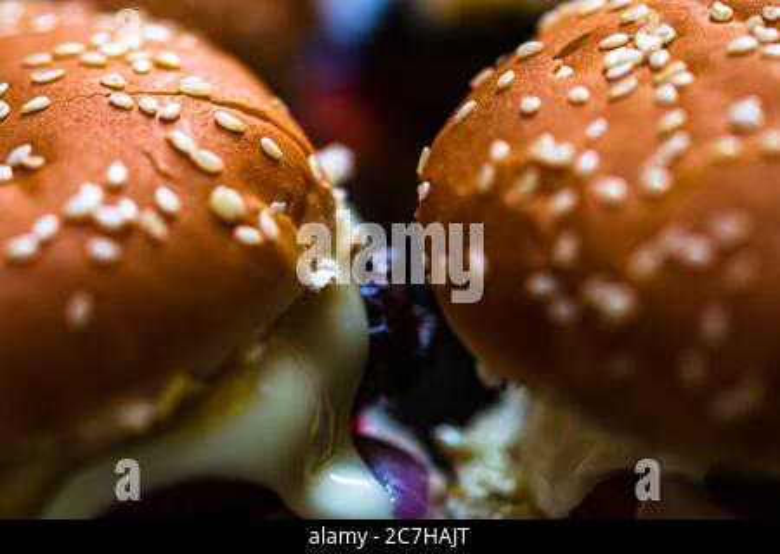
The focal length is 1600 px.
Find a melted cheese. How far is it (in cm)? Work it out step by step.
Location: (267, 425)
Opposite edges: (42, 515), (361, 376)
Apparent size = √((361 − 42)² + (515 − 376)²) = 348 px
Physical size ≈ 3.4 cm
Distance from the camera = focal length × physical size ÷ apparent size = 1600 × 3.4 ÷ 348 = 15.6 cm
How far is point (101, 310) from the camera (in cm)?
14.2
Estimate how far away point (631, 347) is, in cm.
13.8
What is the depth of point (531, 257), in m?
0.144
